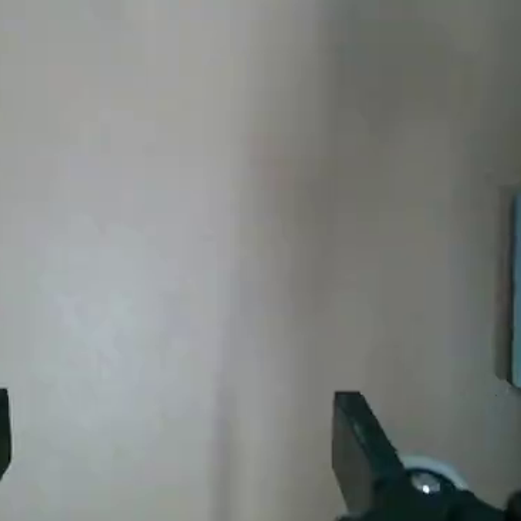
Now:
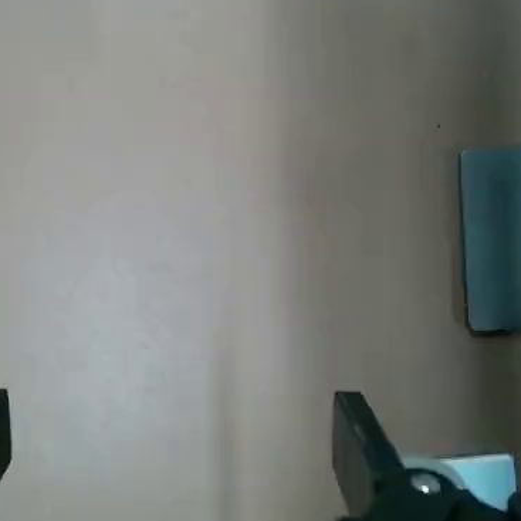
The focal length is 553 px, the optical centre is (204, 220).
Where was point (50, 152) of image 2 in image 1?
[72, 166]
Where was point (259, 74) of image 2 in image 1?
[305, 96]
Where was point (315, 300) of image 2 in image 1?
[350, 344]
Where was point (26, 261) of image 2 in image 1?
[38, 283]
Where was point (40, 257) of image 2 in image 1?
[54, 279]
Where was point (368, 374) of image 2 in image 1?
[401, 427]
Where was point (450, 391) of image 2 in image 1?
[488, 451]
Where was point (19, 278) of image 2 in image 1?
[29, 301]
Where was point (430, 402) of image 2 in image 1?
[466, 462]
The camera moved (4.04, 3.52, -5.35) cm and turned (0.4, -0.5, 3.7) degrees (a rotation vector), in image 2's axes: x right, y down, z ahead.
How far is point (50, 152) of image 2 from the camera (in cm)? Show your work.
In image 1: (72, 166)
Lens distortion: small
With the camera's turn undone = (72, 166) rotated by (-0.4, 0.5, -3.7) degrees = (74, 178)
Shift in y = 178 − 152 = 26 px
Pixels from centre = 178 − 220 = -42 px
Depth = (focal length × move down − pixels from centre × move ahead) / shift = (553 × 3.52 − (-42) × (-5.35)) / 26 = (1946.56 − 224.7) / 26 = 1721.86 / 26 = 66.2 cm
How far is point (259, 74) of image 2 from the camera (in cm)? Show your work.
In image 1: (305, 96)
Lens distortion: small
With the camera's turn undone = (305, 96) rotated by (-0.4, 0.5, -3.7) degrees = (302, 93)
Shift in x = 302 − 259 = 43 px
Pixels from centre = 302 − 204 = 98 px
Depth = (focal length × move right − pixels from centre × move ahead) / shift = (553 × 4.04 − 98 × (-5.35)) / 43 = (2234.12 − (-524.3)) / 43 = 2758.42 / 43 = 64.1 cm
